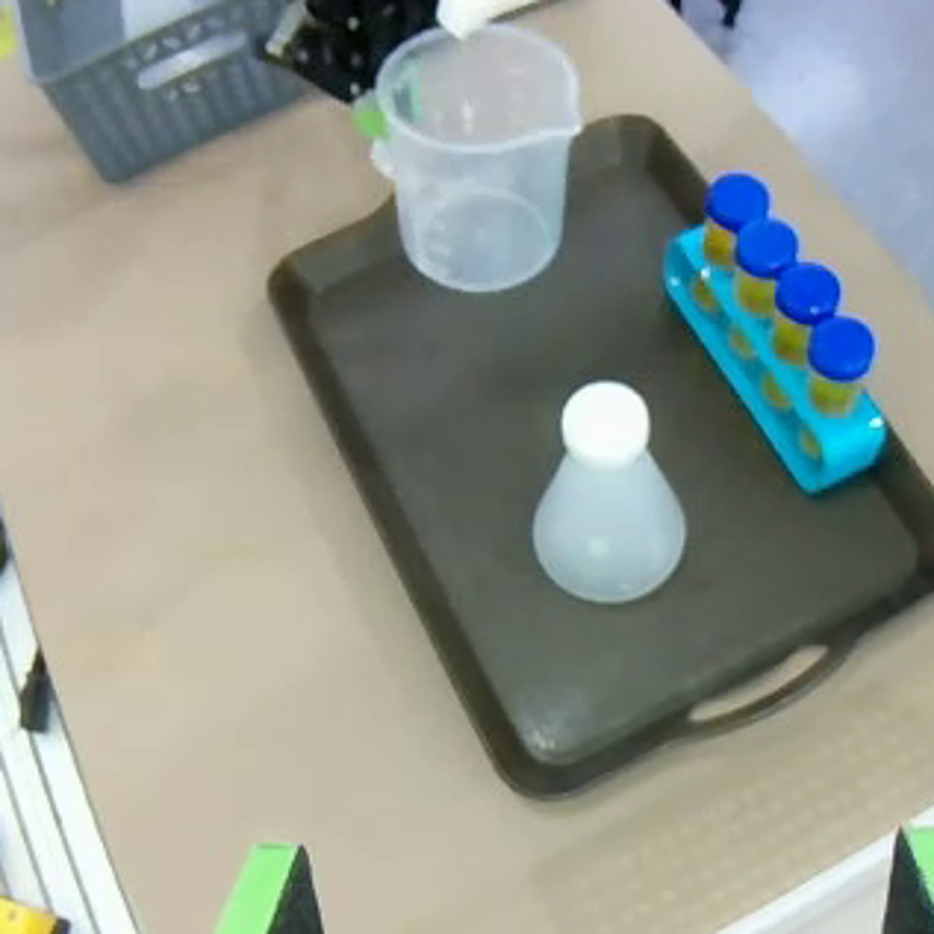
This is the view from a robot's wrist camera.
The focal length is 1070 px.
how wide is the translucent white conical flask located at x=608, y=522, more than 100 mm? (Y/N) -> N
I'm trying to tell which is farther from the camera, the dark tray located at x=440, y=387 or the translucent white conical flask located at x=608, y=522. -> The dark tray is farther.
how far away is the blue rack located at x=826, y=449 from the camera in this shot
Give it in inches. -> 22.1 in.
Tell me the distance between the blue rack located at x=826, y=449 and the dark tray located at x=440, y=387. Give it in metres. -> Straight line: 0.238 m.
